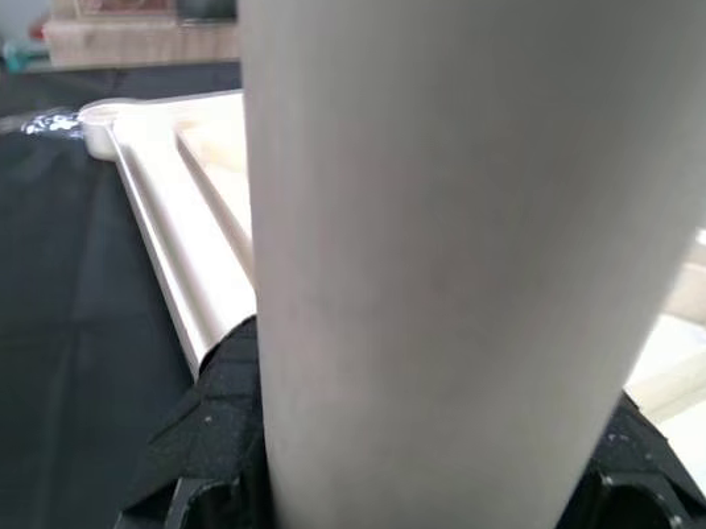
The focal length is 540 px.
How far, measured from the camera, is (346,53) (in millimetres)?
44

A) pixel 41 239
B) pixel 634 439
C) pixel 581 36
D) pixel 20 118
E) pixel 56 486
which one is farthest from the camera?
pixel 20 118

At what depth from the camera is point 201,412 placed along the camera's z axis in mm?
65

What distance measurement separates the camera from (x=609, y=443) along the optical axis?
0.207ft

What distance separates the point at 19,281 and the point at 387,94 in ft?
0.879

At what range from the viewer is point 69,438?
18.9cm

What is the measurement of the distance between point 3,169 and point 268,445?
1.190 ft

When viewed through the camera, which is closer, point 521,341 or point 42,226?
point 521,341

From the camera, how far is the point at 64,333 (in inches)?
9.02

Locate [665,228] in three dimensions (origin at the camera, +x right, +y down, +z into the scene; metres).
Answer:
(0.029, -0.003, 0.050)

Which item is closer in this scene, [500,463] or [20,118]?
[500,463]

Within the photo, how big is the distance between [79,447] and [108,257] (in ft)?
0.370

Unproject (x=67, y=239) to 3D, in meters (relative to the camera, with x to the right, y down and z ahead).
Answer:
(-0.154, -0.014, 0.283)

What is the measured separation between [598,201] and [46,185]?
1.164 ft

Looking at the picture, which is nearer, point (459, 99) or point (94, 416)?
point (459, 99)

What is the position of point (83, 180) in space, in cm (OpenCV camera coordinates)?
(-17.1, -5.4, 33.3)

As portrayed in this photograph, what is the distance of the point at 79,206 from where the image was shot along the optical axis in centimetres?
30.9

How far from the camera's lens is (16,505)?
6.65 inches

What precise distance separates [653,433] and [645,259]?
2.8 cm

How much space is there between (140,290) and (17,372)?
0.203 ft

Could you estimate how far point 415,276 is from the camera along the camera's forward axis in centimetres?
5.0

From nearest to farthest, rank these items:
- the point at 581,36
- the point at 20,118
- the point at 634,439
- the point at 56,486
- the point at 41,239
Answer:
the point at 581,36 < the point at 634,439 < the point at 56,486 < the point at 41,239 < the point at 20,118

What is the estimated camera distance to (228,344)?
2.98 inches
